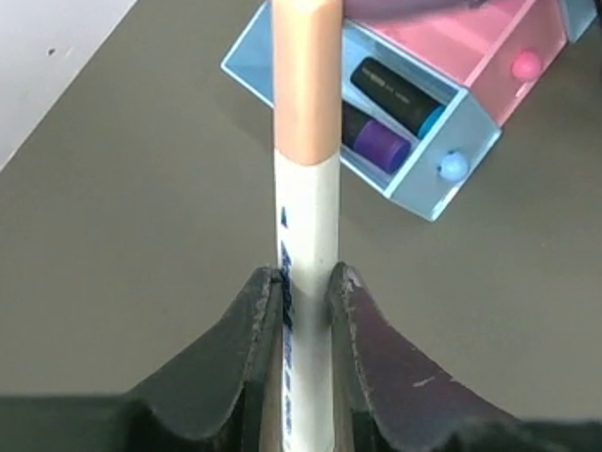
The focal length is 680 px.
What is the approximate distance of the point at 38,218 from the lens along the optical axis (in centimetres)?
62.3

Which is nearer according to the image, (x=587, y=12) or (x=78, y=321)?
(x=587, y=12)

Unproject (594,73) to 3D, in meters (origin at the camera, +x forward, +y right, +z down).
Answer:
(0.412, 0.182, -0.095)

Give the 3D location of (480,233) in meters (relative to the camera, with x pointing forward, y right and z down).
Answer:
(0.424, 0.113, 0.005)

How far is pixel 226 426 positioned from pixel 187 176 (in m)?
0.493

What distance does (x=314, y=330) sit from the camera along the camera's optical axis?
0.479 feet

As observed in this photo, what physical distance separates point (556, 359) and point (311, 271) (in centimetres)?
29.6

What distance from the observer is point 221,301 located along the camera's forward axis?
1.655 ft

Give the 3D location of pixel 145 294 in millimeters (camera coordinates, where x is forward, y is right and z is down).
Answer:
(541, -124, 54)

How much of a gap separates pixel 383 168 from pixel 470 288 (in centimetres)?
9.6

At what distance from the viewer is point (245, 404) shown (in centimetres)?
8.1

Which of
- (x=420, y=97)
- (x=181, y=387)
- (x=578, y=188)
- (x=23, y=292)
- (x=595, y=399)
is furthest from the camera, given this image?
(x=23, y=292)

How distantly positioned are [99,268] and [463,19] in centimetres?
35.2

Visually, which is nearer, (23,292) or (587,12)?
(587,12)

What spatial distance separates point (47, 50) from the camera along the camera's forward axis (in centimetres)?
61.1

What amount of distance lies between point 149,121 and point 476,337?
0.334 m

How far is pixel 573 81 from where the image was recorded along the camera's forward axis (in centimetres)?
41.7

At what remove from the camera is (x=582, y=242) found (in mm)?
395

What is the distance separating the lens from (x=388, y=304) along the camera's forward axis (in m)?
0.442

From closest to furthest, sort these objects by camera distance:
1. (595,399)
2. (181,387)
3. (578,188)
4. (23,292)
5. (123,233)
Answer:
(181,387)
(595,399)
(578,188)
(123,233)
(23,292)

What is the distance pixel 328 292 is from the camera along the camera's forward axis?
0.136 meters

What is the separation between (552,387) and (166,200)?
32.3 centimetres

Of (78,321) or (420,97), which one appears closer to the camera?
(420,97)
